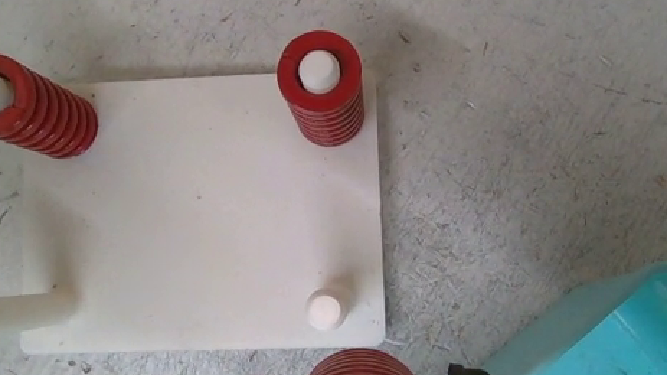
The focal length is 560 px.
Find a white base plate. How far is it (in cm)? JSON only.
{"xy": [195, 230], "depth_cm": 24.1}
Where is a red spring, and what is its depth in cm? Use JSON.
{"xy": [51, 121], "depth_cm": 21.3}
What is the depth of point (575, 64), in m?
0.255
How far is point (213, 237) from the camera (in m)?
0.240
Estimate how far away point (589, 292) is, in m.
0.218
